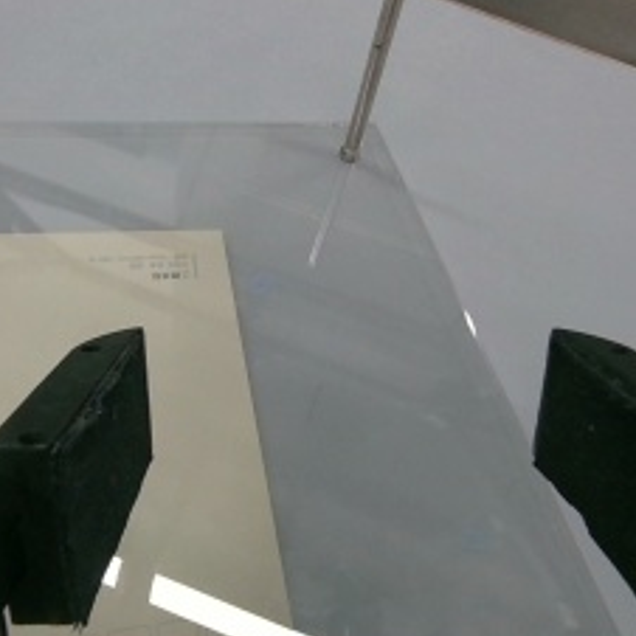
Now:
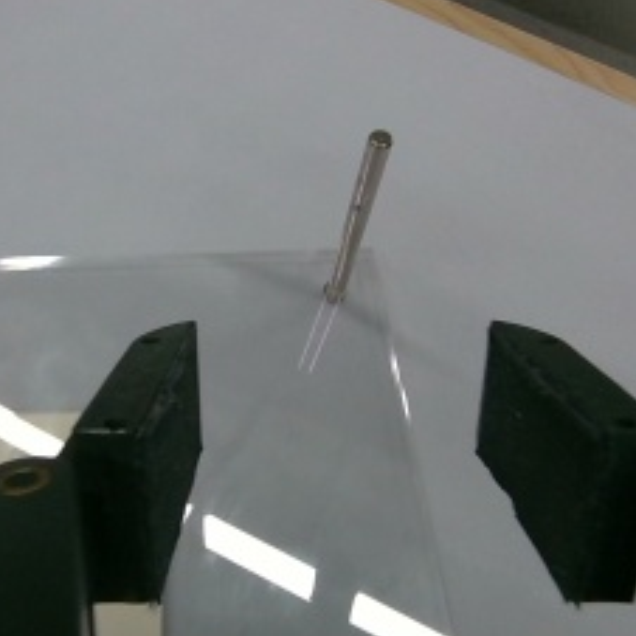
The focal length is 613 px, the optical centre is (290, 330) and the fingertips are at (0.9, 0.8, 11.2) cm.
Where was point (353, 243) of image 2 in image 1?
[370, 90]
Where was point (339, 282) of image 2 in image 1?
[354, 138]
